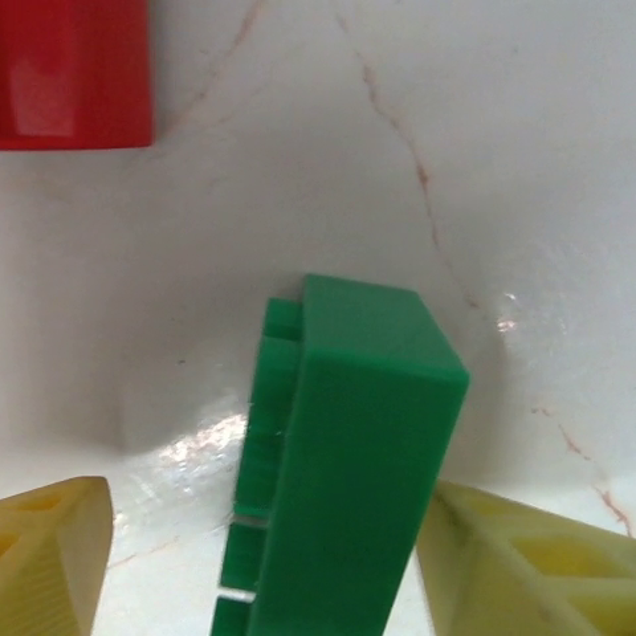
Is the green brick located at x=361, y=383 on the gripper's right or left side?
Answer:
right
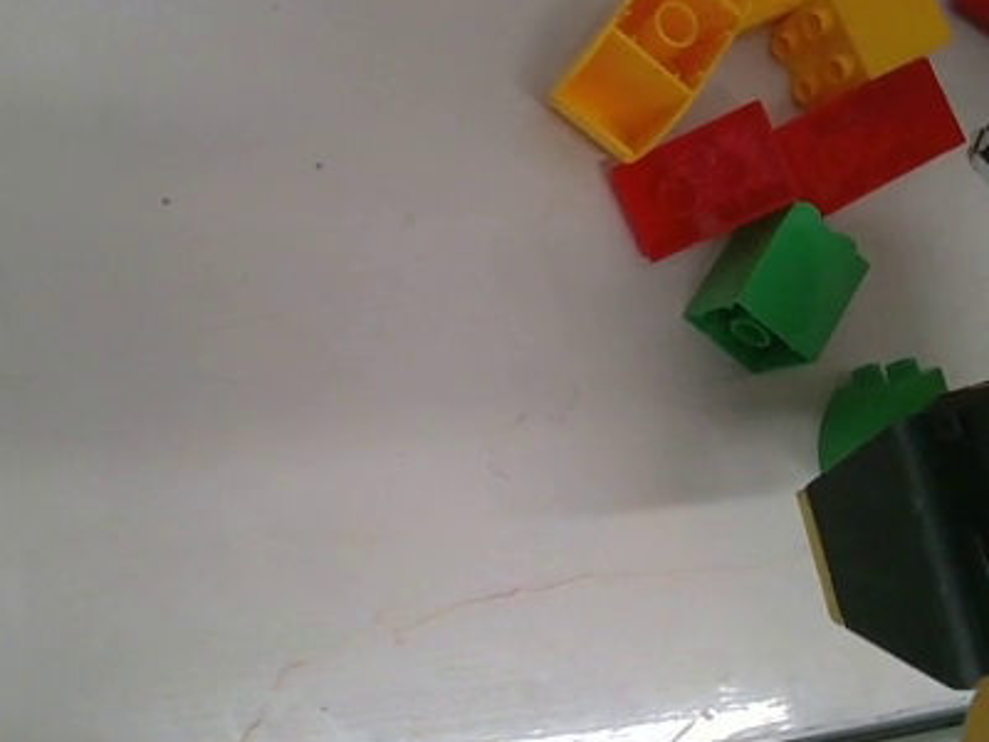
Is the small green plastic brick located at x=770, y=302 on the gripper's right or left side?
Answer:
right
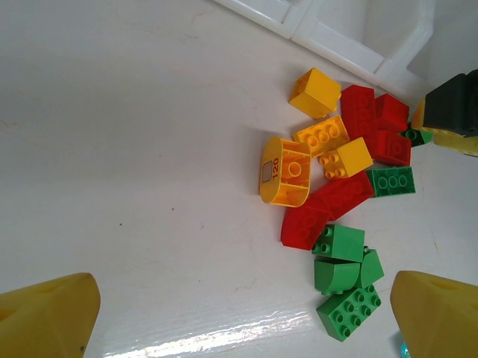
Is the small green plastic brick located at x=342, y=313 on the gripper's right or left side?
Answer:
right
